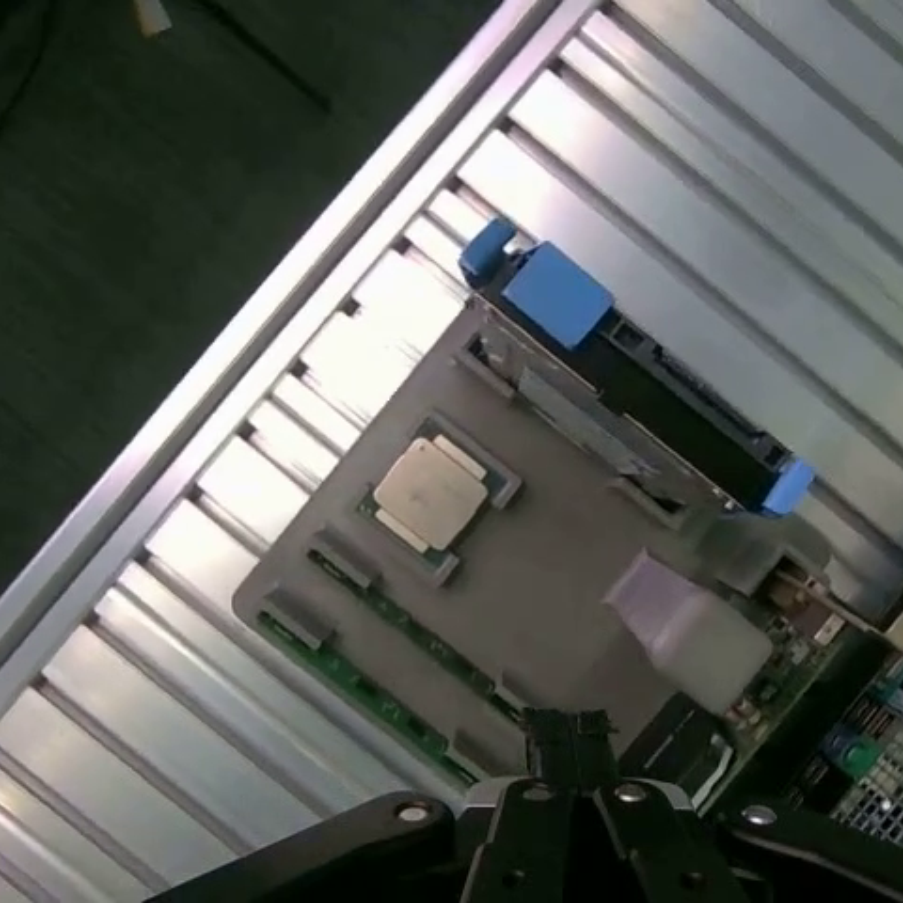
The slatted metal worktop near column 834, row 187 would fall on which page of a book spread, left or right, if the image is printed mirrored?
Left.
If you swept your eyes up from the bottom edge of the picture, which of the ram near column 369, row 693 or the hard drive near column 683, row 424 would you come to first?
The ram.
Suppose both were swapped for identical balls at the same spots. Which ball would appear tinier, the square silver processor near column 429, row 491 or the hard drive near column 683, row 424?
The square silver processor.
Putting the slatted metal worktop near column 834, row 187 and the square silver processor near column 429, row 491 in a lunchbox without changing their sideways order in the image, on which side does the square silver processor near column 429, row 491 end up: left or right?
Left.
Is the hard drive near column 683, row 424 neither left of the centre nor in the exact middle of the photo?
Yes.
